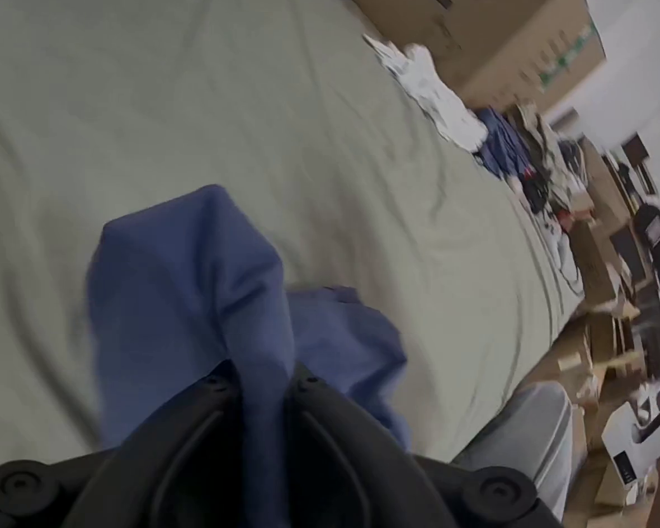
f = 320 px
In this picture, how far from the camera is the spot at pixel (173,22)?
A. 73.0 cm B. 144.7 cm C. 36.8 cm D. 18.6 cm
C
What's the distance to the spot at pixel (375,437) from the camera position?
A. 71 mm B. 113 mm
A
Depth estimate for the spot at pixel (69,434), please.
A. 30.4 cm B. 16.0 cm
B
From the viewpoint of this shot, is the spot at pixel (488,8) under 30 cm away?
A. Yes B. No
B
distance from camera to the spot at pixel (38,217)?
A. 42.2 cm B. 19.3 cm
B
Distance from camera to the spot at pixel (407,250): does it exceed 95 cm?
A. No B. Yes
A
